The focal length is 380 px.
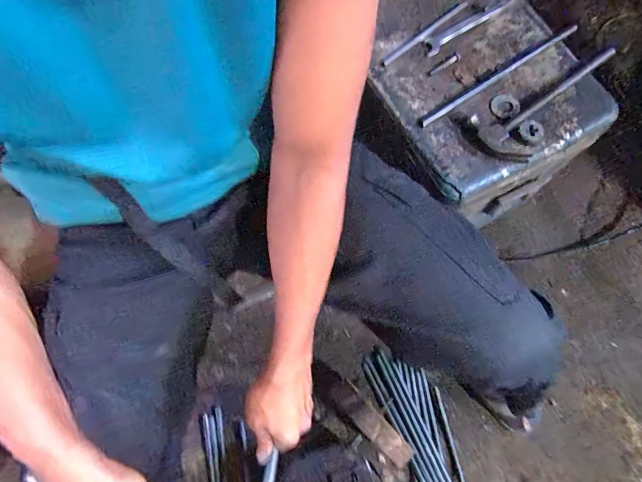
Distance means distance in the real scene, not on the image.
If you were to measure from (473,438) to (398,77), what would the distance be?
2.347 ft

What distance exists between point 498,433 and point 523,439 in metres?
0.049

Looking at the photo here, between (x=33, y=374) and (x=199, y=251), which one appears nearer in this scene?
(x=33, y=374)

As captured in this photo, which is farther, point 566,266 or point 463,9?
point 566,266

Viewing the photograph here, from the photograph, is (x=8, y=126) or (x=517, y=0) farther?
(x=517, y=0)

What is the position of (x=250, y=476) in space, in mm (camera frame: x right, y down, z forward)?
(-136, 464, 773)

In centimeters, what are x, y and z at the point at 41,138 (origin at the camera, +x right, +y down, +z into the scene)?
(-19.9, -7.4, 29.4)

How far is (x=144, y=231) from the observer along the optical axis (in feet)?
1.329

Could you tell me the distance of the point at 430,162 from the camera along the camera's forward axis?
1.866ft

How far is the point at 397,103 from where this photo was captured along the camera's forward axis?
595 millimetres

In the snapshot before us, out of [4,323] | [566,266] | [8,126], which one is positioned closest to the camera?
[8,126]

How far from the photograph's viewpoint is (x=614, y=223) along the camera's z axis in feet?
2.881

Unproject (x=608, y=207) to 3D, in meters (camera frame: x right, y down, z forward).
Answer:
(0.703, -0.083, 0.880)

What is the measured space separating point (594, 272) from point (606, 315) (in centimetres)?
11.0

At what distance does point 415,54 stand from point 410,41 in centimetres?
2.8

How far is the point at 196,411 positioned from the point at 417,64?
79.0cm

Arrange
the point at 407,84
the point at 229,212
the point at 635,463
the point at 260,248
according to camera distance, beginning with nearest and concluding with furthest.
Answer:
the point at 229,212 < the point at 260,248 < the point at 407,84 < the point at 635,463

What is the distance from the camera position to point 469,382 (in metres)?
0.793

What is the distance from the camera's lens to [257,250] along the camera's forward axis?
1.648 ft

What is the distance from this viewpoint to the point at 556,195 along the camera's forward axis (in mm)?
960

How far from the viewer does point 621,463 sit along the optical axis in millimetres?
745

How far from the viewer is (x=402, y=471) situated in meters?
0.769

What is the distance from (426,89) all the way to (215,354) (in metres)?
0.679
